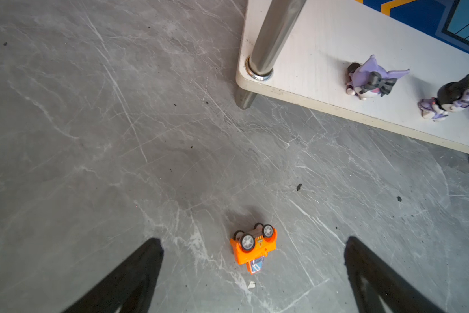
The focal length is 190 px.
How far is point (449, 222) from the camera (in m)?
0.30
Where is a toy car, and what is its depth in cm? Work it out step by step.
Position in the image: (253, 244)
Endpoints: (236, 231), (267, 254)
Span in pixels = √((267 − 236)² + (254 − 231)²) = 39 px
True span ≈ 3.8 cm
Depth = focal length × true span / span in pixels = 190 × 3.8 / 39 = 18.5 cm
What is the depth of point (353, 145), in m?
0.29
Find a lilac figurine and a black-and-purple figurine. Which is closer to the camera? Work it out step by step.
Lilac figurine: pixel (371, 82), depth ≈ 19.0 cm
Black-and-purple figurine: pixel (456, 97), depth ≈ 22.0 cm
Comparison: 19.0 < 22.0
Answer: lilac figurine
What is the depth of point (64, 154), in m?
0.18
